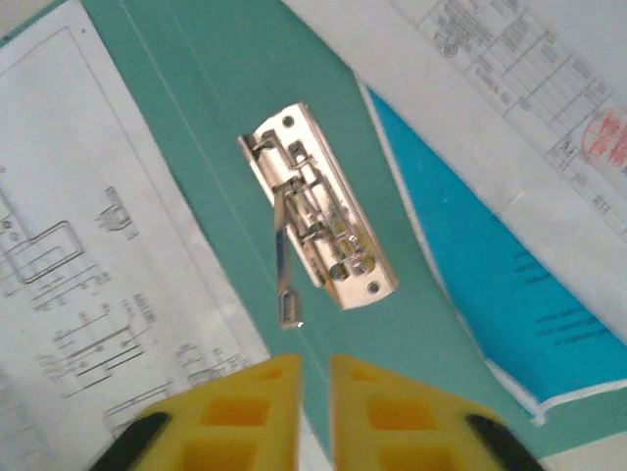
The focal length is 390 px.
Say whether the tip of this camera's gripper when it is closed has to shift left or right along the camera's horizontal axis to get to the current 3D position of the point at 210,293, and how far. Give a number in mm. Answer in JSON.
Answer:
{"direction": "left", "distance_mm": 54}

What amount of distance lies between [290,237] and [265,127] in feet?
0.175

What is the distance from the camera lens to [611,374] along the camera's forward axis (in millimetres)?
172

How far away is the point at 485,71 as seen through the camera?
162mm

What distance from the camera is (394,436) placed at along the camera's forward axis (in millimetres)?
59

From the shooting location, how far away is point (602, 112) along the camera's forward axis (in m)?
0.157

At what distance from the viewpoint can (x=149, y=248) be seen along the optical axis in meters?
0.203

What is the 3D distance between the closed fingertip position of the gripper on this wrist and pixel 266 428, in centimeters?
3.4

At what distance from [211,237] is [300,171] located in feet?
0.189

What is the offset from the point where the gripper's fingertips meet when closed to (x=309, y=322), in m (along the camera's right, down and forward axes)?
(-0.003, 0.010, 0.100)

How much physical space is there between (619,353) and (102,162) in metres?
0.265

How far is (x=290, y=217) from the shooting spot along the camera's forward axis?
0.184 metres

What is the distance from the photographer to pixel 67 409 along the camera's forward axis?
9.05 inches

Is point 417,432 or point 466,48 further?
point 466,48

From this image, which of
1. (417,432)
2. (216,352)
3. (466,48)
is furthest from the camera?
(216,352)

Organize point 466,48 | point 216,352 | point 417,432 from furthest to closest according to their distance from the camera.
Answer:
1. point 216,352
2. point 466,48
3. point 417,432

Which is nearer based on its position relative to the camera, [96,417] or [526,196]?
[526,196]

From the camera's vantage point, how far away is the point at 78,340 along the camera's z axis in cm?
22.0

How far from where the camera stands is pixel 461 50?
0.532 ft

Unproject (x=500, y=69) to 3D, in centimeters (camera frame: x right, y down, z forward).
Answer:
(7.9, -7.0, 16.1)

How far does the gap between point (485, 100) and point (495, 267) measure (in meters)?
0.073

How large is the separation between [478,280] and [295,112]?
0.372ft

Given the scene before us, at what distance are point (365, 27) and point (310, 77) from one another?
1.24 inches

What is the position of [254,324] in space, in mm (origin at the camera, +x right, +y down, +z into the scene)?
(-30, 46, 199)

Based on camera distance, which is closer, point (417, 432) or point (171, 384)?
point (417, 432)

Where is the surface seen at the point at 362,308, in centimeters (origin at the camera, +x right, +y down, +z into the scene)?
(2.5, 3.6, 18.8)

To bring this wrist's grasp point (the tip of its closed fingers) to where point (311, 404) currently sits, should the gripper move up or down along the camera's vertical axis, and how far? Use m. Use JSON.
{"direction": "down", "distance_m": 0.055}
